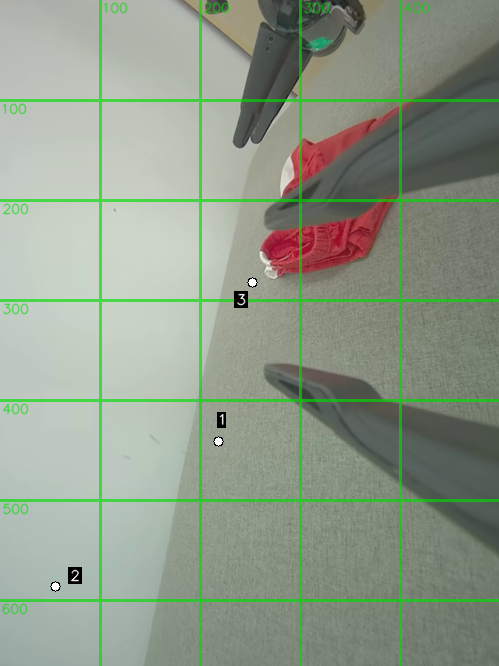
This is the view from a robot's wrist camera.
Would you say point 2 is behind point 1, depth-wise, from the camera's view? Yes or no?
Yes

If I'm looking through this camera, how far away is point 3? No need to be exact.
43 centimetres

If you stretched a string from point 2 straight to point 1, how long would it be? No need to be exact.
28 centimetres

